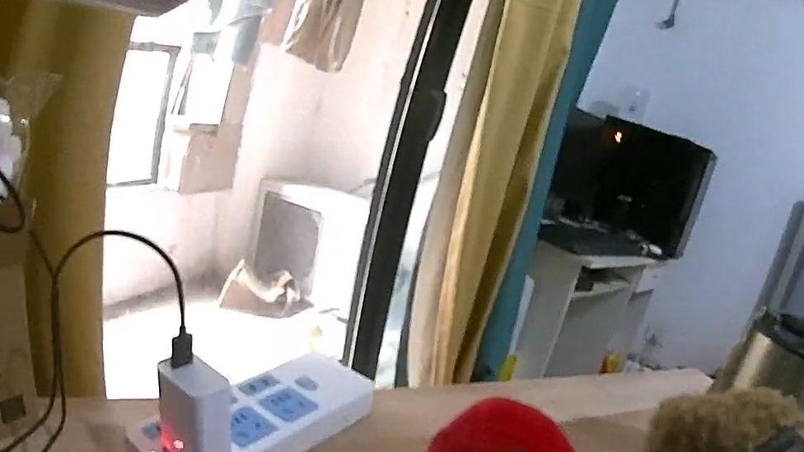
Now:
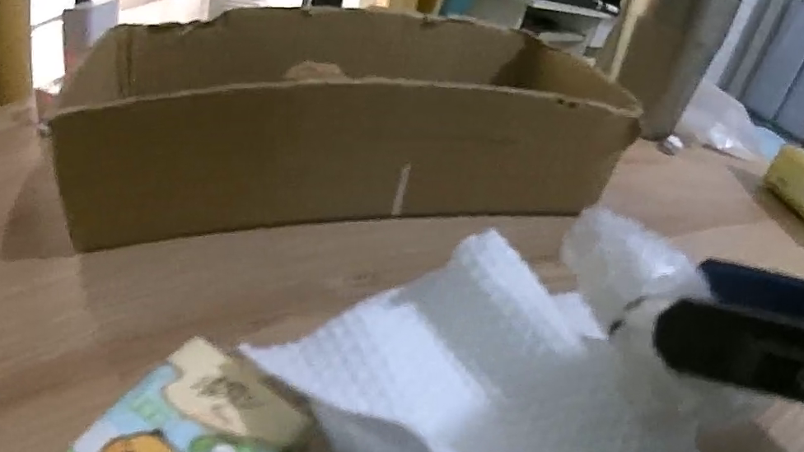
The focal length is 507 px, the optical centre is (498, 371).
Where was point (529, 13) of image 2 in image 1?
[584, 270]
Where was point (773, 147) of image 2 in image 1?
out of view
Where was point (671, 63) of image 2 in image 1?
hidden
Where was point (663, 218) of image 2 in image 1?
out of view
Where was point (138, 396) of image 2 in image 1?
out of view
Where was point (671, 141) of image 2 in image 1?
out of view
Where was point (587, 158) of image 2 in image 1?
out of view
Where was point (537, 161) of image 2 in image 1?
out of view
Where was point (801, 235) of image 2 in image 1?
out of view
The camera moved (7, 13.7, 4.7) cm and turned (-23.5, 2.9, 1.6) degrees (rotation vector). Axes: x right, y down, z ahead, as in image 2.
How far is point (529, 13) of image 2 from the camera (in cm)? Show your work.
In image 1: (584, 270)
Lens distortion: too large to triangulate
Depth ≈ 115.3 cm
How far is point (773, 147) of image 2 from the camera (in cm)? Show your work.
In image 1: out of view, so can't triangulate
Depth ≈ 139.7 cm
